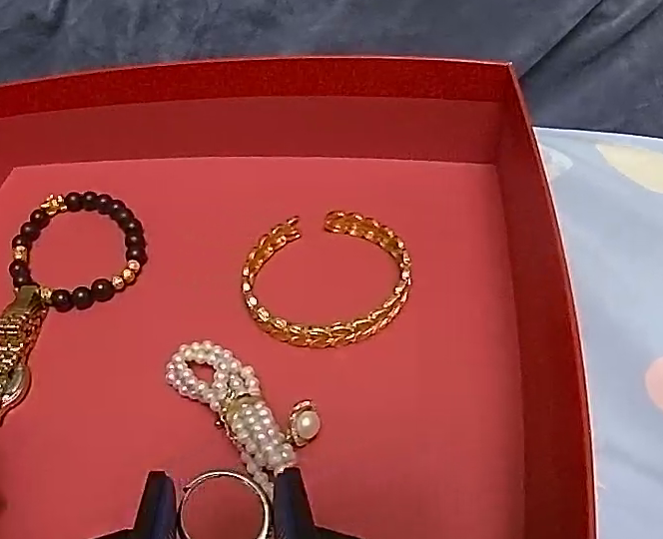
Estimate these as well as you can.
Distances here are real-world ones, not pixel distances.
As the crow flies, the spot at pixel (161,167) to the spot at pixel (181,394) is 0.121 meters.
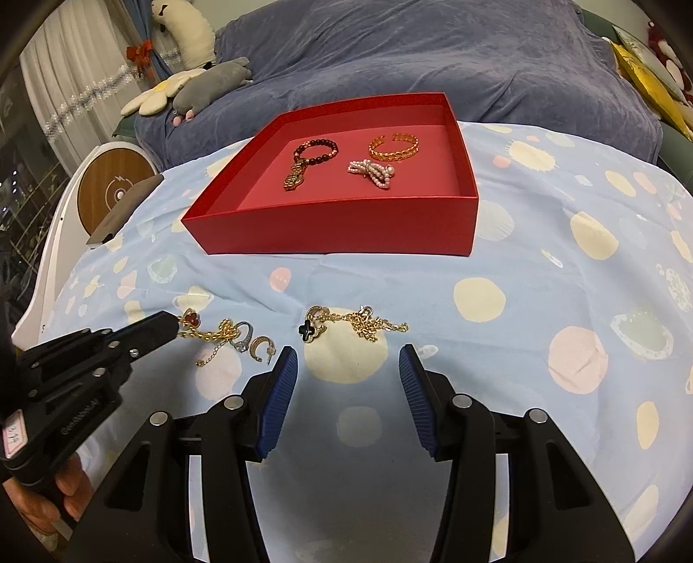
As the crow flies, the spot at pixel (237,143) to the spot at pixel (350,86) is 0.456 meters.
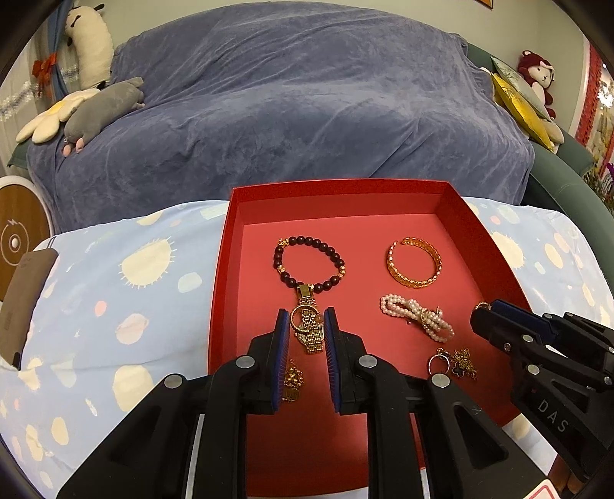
As the crow flies, the spot at pixel (288,359) to the spot at pixel (175,230) is 0.188 meters.
